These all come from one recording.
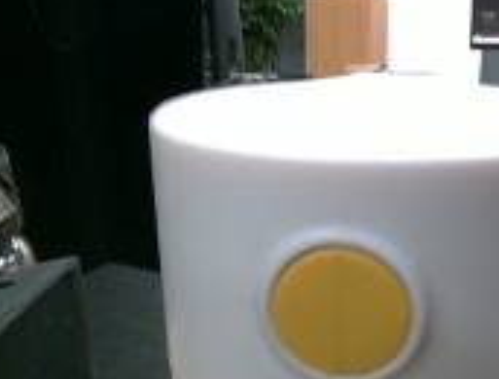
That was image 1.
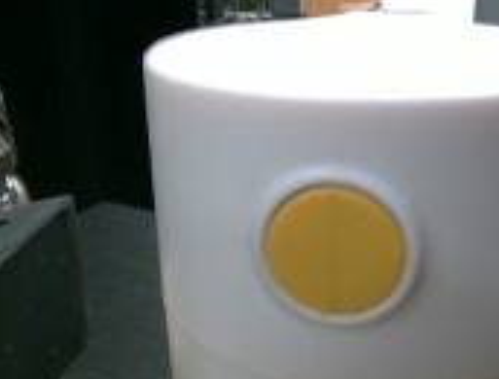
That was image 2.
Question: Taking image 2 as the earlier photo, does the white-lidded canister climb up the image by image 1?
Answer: no

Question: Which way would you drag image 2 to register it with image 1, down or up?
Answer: down

